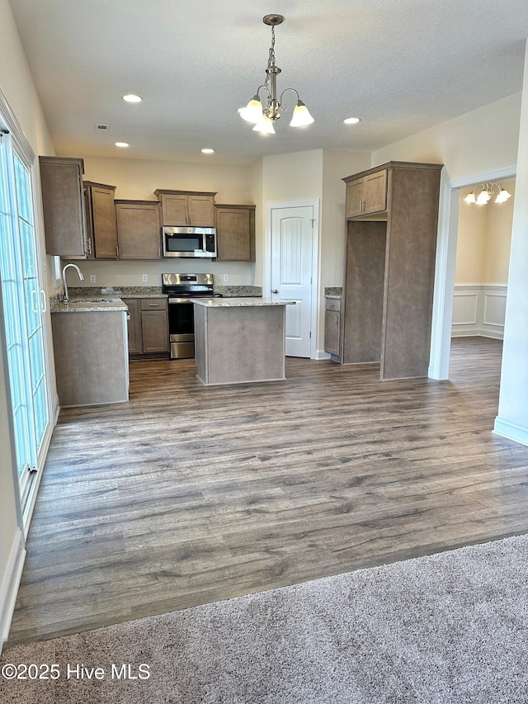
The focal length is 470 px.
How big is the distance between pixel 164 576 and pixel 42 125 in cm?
437

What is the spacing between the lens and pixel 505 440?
138 inches

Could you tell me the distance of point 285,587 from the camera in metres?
1.86

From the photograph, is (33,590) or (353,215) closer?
(33,590)

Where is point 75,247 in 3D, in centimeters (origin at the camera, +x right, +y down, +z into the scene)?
(-169, -94, 422)

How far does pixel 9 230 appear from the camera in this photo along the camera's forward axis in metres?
2.76

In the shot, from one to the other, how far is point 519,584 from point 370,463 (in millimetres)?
1260

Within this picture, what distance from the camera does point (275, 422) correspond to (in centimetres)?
390

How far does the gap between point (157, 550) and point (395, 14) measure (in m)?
3.40

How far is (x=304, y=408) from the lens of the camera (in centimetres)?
429

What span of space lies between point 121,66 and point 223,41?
927mm

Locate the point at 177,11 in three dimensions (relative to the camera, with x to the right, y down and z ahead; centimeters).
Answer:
(-53, -210, 290)

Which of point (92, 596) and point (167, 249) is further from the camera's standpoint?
point (167, 249)

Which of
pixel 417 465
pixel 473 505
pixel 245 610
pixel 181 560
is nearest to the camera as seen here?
pixel 245 610

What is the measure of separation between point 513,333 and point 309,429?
1.69 m

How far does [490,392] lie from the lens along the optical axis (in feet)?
16.0

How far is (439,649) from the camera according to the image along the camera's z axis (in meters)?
1.55

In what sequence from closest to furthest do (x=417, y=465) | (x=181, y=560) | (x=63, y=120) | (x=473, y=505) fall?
(x=181, y=560) < (x=473, y=505) < (x=417, y=465) < (x=63, y=120)

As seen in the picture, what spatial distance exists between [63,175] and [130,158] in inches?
114

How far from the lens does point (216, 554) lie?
6.87 ft

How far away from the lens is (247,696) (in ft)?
4.53

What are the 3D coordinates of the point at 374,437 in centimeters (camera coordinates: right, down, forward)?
(83, 65, 355)

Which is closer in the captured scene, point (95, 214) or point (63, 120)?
point (63, 120)
